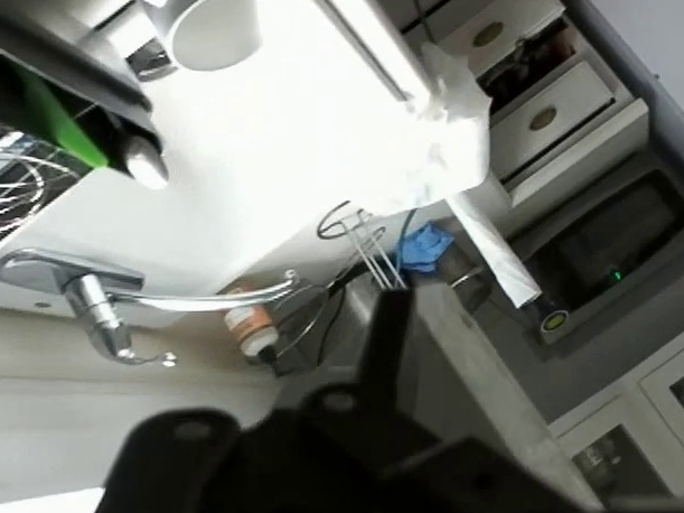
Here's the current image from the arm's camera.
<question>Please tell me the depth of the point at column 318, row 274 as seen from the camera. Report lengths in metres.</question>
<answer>1.50 metres</answer>
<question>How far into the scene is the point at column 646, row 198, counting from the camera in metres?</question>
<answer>1.89 metres</answer>
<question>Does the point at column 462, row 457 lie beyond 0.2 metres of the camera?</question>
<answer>No</answer>
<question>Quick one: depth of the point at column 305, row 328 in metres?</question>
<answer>1.55 metres</answer>
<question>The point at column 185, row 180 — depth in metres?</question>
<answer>1.04 metres</answer>
